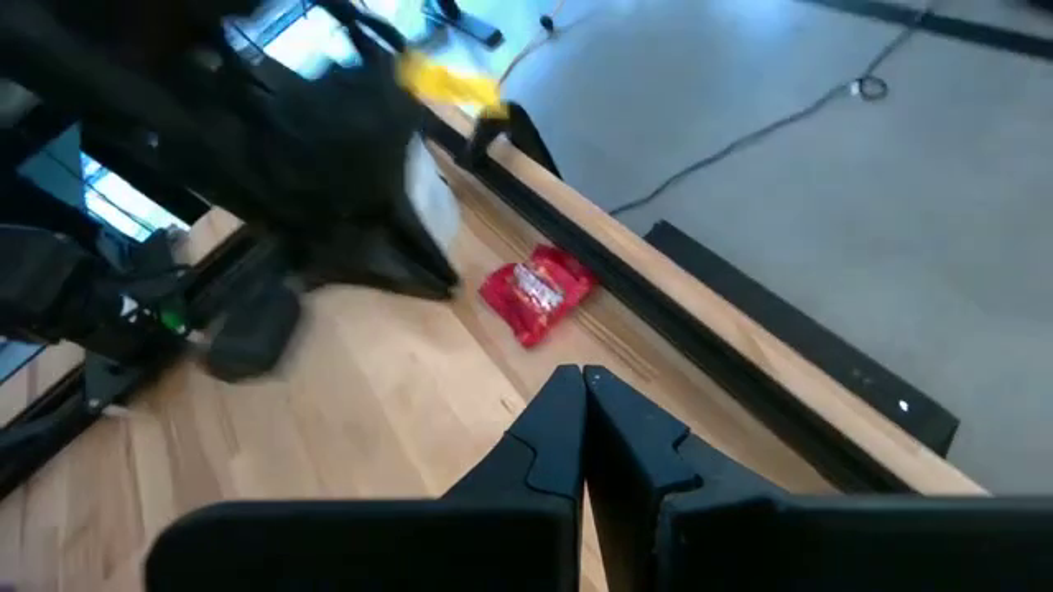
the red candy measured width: 7 centimeters.
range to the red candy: 39 centimeters.
